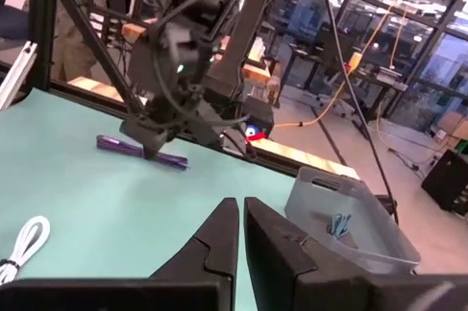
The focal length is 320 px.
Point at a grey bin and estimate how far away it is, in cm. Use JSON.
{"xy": [327, 195], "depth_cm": 57.5}
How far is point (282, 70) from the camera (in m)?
4.61
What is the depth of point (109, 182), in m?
0.47
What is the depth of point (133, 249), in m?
0.38
